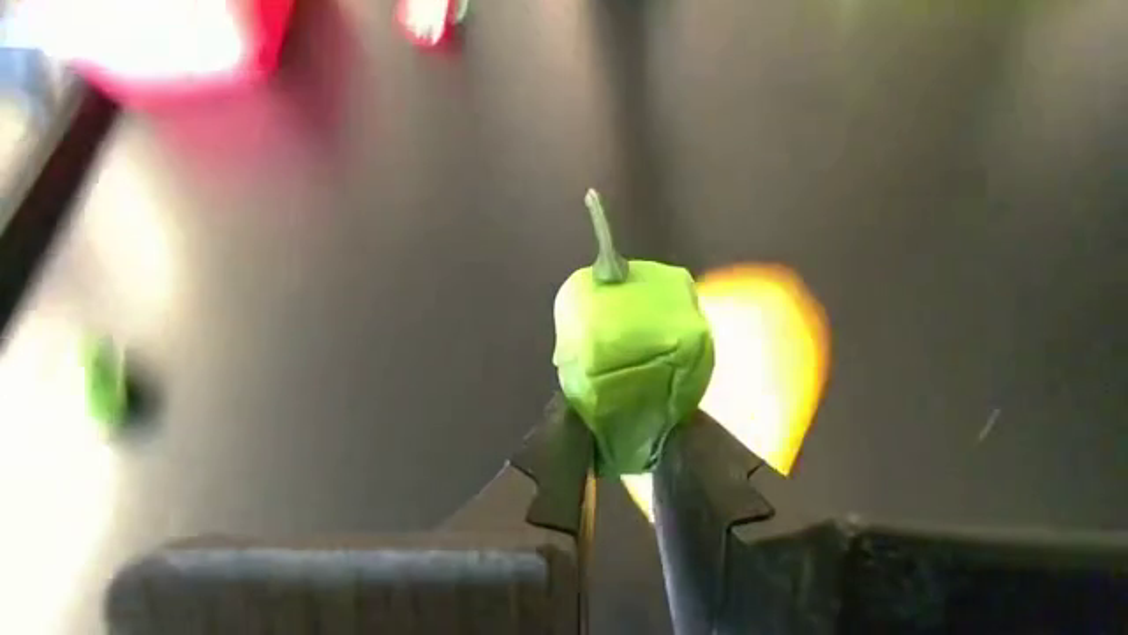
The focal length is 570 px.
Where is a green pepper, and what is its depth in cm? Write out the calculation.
Location: (631, 355)
Edge pixels: (556, 332), (709, 332)
Size in pixels = 709 - 556 = 153 px
Real size ~ 2.3 cm
Distance = focal length * real size / size in pixels = 570 * 2.3 / 153 = 8.6 cm
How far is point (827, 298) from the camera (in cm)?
21.9
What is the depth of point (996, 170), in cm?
23.6
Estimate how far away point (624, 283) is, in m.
0.089
